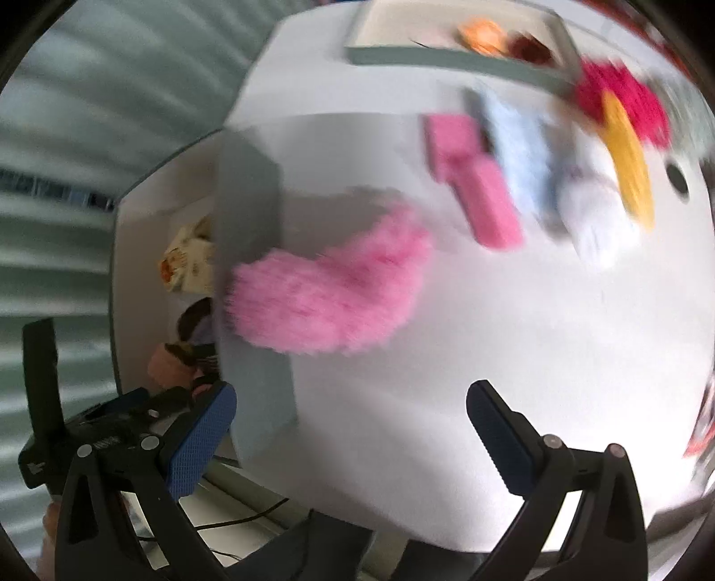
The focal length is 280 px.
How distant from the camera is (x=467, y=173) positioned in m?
0.174

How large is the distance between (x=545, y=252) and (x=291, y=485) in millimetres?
353

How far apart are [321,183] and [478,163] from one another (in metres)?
0.157

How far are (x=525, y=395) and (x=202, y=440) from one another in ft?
0.783

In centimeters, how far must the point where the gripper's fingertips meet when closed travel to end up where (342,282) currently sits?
7.6

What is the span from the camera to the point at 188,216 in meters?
0.311

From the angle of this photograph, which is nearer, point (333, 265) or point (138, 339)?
point (333, 265)

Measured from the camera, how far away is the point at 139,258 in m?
0.290

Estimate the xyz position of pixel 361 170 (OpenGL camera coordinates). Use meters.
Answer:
(0.010, 0.133, -0.251)

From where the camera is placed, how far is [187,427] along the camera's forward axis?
0.073m

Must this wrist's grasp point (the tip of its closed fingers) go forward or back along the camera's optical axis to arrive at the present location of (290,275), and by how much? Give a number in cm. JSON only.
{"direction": "forward", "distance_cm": 6.0}

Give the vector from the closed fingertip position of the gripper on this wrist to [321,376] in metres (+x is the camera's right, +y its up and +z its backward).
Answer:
(-0.028, -0.031, -0.125)

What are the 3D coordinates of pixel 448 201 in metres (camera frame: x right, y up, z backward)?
(0.088, 0.093, -0.227)

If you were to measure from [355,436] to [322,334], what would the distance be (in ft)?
0.398

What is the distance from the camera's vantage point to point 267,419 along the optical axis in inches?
8.82

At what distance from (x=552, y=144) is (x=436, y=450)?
1.035ft

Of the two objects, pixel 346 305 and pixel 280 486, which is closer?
pixel 346 305

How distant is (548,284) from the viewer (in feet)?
0.635

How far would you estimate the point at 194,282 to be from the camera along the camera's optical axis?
11.69 inches

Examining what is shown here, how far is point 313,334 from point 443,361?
4.53 inches

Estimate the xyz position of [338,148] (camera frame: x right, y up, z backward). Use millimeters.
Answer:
(-13, 166, -259)

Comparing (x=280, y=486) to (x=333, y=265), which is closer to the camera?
(x=333, y=265)

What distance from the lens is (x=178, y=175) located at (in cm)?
23.4

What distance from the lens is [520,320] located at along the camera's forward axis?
0.203 meters

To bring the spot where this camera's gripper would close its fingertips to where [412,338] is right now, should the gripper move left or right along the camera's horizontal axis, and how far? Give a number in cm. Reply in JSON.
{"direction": "right", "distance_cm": 5.2}
